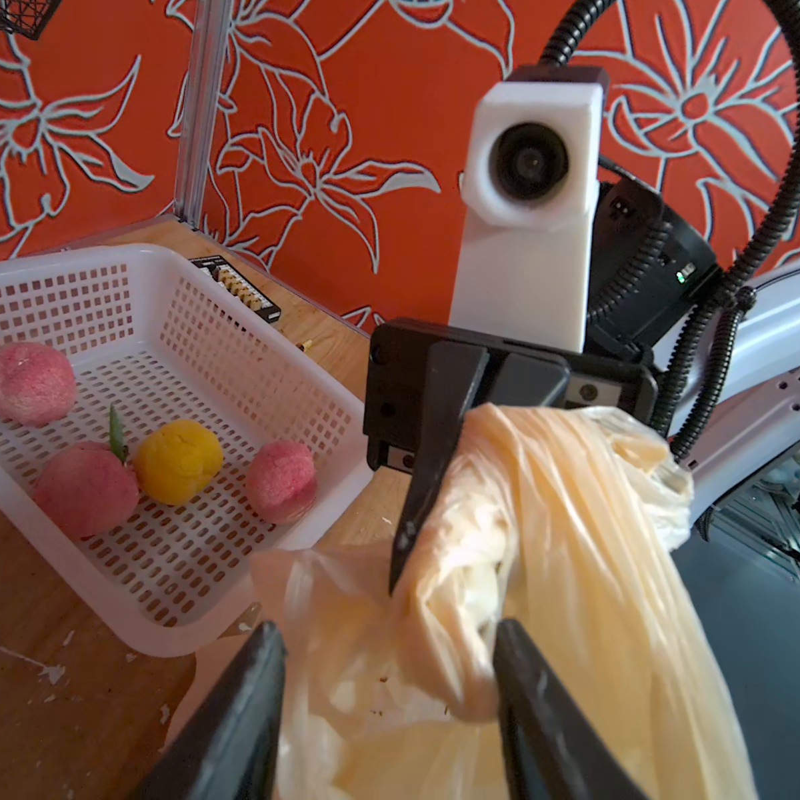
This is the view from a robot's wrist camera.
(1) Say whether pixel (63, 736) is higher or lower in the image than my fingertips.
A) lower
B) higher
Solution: A) lower
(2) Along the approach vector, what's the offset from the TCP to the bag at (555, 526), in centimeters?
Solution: 1.3 cm
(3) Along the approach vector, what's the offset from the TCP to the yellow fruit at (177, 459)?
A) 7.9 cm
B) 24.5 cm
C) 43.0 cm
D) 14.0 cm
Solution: B) 24.5 cm
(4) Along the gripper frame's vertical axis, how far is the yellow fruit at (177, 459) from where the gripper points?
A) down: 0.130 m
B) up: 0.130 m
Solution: A) down: 0.130 m
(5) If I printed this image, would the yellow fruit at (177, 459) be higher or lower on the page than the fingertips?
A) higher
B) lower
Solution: A) higher
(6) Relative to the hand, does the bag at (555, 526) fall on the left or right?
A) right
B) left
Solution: A) right
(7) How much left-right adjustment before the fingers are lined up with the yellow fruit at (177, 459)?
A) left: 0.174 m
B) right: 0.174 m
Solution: A) left: 0.174 m
